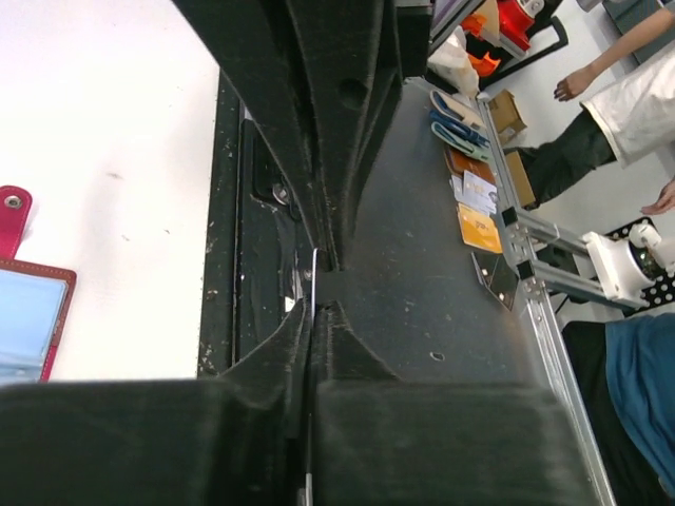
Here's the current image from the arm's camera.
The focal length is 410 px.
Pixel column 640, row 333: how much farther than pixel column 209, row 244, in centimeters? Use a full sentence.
Taking pixel column 209, row 244 as the reference, pixel column 640, row 333 is farther away by 45.9 cm.
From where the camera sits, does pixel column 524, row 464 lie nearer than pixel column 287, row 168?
yes
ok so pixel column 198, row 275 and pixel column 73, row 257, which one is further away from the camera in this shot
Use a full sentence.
Of pixel column 198, row 275 and pixel column 73, row 257, the one farther from the camera is pixel column 198, row 275.
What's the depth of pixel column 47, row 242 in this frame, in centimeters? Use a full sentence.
The distance between the lens and pixel column 47, row 242 is 31.3 cm.
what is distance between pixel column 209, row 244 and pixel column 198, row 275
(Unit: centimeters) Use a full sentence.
Pixel column 198, row 275 lies at a distance from pixel column 209, row 244 of about 3.6 cm.
